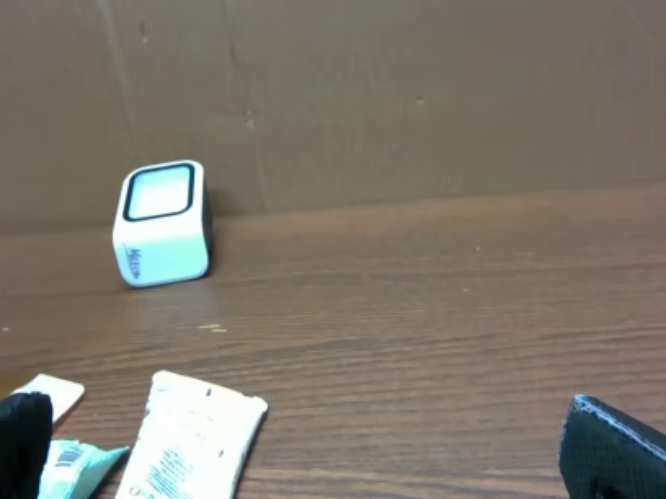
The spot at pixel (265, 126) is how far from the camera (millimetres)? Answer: 604 mm
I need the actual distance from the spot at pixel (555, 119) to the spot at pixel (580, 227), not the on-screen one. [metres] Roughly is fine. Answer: 0.13 m
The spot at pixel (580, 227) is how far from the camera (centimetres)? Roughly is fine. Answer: 52 cm
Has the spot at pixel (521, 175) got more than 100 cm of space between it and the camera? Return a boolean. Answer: false
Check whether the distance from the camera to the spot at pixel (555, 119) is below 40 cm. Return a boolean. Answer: false
